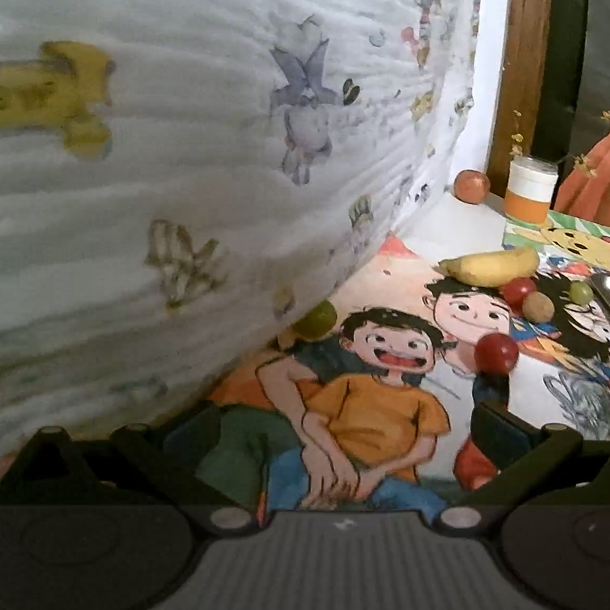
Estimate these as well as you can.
Which way should the camera pan to bring the banana to the middle of the frame: left or right?
=> right
Which side should I shove the banana from, left or right, so it slides out of the frame across the more distant side edge?
=> right
